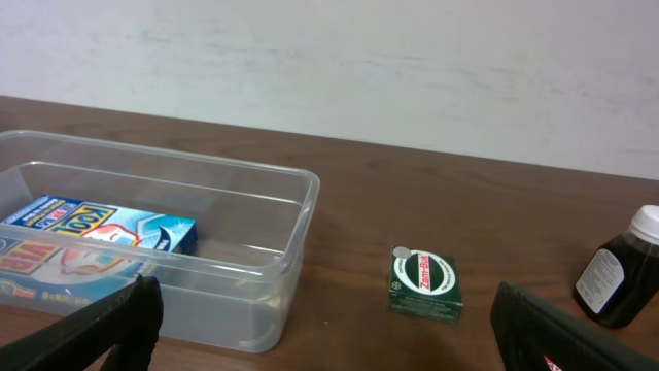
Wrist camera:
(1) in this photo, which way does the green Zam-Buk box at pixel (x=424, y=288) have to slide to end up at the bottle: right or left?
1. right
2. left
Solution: 1
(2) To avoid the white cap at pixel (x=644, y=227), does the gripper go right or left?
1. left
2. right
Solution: 1
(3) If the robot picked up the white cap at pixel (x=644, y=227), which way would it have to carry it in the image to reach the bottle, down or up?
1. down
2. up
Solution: 1
